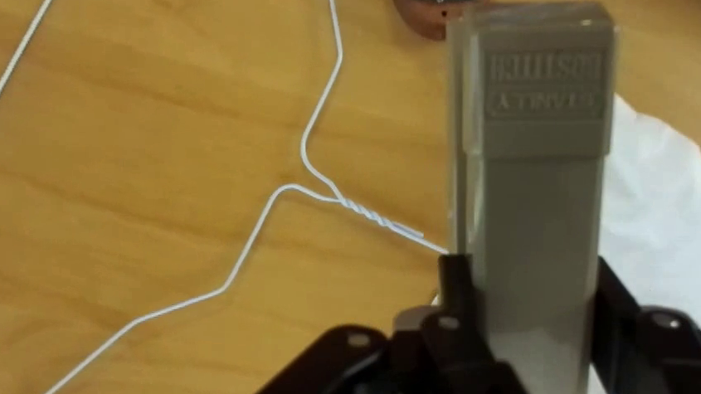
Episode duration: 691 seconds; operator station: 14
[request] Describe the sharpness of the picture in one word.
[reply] Soft
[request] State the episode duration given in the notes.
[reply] 691 seconds
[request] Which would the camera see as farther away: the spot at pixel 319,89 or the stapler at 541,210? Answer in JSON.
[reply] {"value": "spot at pixel 319,89"}
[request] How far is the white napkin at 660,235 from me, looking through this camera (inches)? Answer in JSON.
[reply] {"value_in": 10.0}
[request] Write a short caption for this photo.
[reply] Gripper holding a grey stapler over a wooden table
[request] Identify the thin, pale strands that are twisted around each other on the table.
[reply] They are white wire or cord twisted together.
